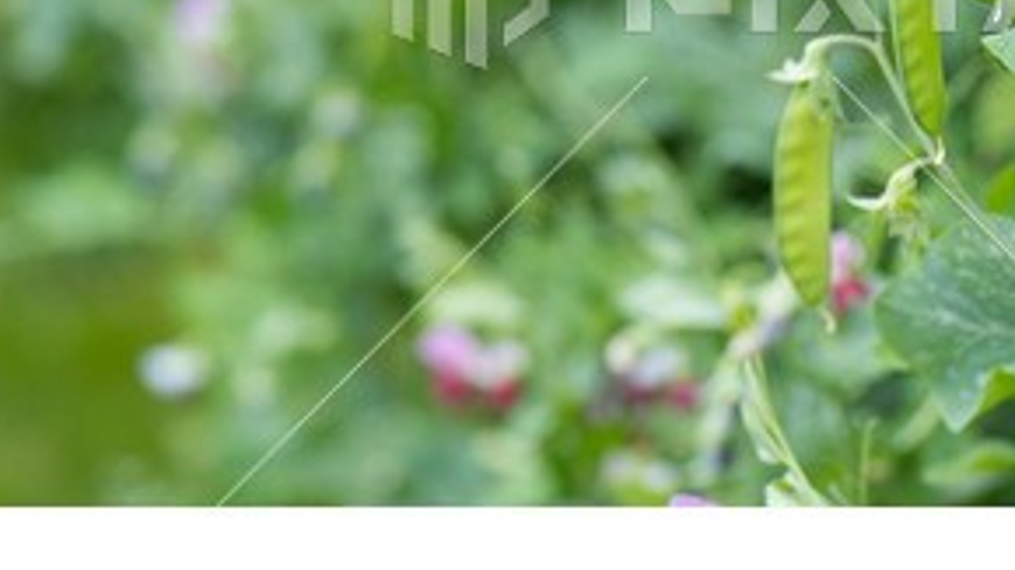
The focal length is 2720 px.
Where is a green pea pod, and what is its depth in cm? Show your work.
Location: (806, 194)
Opposite edges: (806, 82), (806, 302)
Size in pixels = 302 - 82 = 220 px
Real size ≈ 5.3 cm
Distance from the camera = focal length × real size / size in pixels = 2720 × 5.3 / 220 = 65.5 cm
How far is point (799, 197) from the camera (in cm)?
65.7
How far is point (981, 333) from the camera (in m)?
0.676
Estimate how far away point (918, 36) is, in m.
0.630
